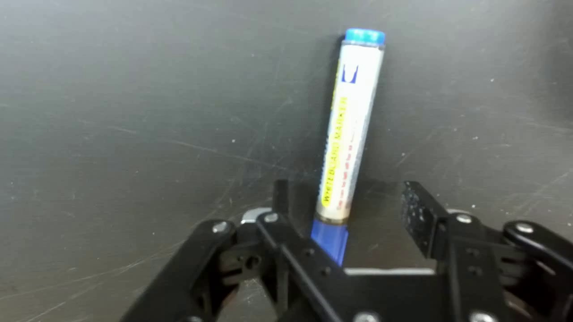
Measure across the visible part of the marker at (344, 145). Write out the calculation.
Real size ≈ 1.7 cm
Opposite edges: (326, 142), (363, 149)
Size in the image = √((363 − 326)² + (149 − 142)²) = 38 px
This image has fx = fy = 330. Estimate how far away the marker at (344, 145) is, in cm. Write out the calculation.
Distance from the camera = focal length × real size ÷ size in the image = 330 × 1.7 ÷ 38 = 14.8 cm
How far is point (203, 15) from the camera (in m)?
0.151
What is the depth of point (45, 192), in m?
0.179
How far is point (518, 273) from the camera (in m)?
0.115
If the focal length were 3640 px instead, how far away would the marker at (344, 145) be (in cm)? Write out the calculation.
Distance from the camera = focal length × real size ÷ size in the image = 3640 × 1.7 ÷ 38 = 162.8 cm
